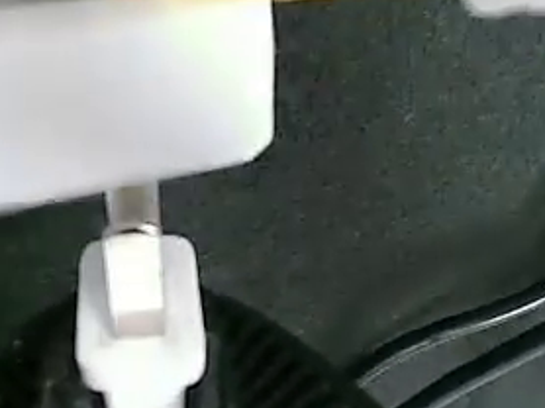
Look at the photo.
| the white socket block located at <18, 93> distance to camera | 9 centimeters |
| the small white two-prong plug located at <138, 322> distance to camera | 11 centimeters |
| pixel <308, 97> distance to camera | 17 centimeters |
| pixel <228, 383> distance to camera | 11 centimeters |
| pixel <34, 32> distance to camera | 8 centimeters |
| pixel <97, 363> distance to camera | 11 centimeters |
